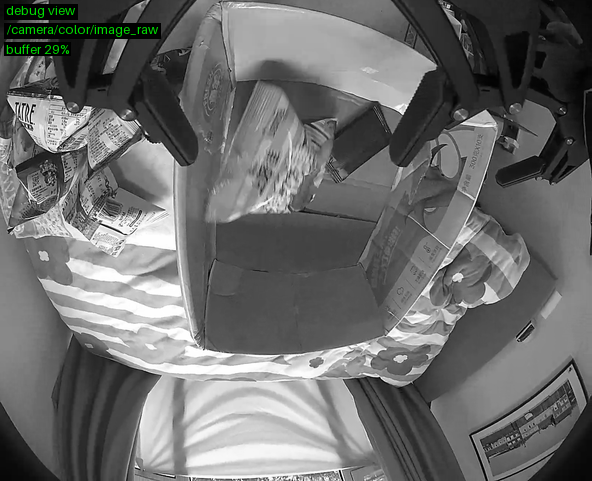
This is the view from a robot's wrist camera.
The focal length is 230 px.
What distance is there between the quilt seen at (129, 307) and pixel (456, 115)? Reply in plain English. The direct distance between the quilt seen at (129, 307) and pixel (456, 115) works out to 0.840 m.
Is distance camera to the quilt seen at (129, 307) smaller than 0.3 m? Nope
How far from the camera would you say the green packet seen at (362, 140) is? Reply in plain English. Relative to the camera, the green packet seen at (362, 140) sits at a depth of 0.254 m.
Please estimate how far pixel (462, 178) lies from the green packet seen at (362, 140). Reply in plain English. The vector from pixel (462, 178) to the green packet seen at (362, 140) has a length of 0.128 m.
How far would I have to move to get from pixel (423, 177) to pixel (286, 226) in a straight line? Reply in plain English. The Euclidean distance from pixel (423, 177) to pixel (286, 226) measures 0.190 m.
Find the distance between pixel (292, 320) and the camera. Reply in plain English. Seen from the camera, pixel (292, 320) lies at a depth of 0.283 m.
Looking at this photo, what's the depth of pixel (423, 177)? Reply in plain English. From where the picture was taken, pixel (423, 177) is about 0.242 m away.
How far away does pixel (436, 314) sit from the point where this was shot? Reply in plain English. Pixel (436, 314) sits 0.773 m from the camera.
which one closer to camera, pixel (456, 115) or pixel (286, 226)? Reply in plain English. The nearer to the camera, of pixel (456, 115) and pixel (286, 226), is pixel (456, 115).
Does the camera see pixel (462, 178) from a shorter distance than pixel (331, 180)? Yep
